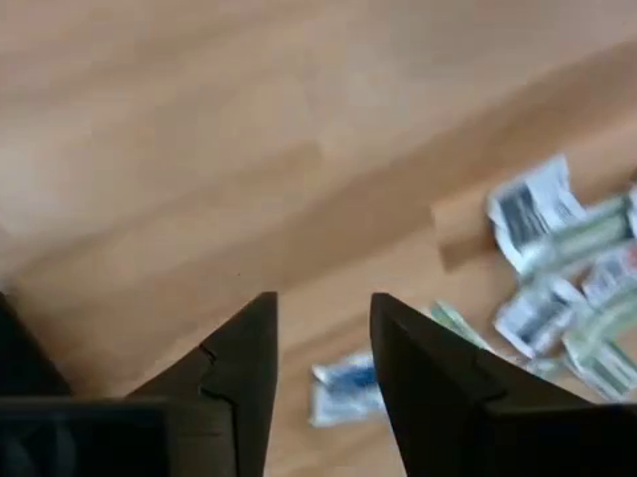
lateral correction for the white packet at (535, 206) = right
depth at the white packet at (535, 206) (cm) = 24.0
